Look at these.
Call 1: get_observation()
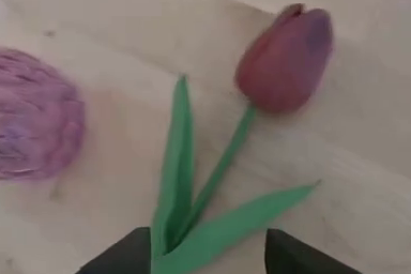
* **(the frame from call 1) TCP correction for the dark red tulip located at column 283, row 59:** 1.2 inches to the right and 2.1 inches up
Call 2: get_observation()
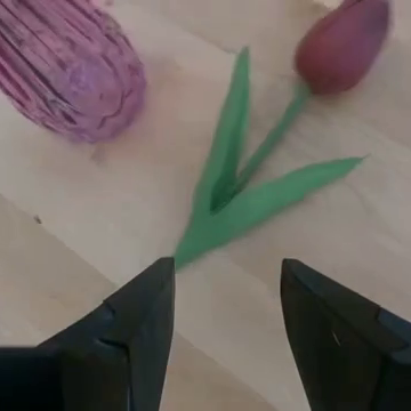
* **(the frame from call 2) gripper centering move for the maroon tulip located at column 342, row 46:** 2.1 inches to the right and 2.6 inches up
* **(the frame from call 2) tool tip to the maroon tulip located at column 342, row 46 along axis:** 3.1 inches
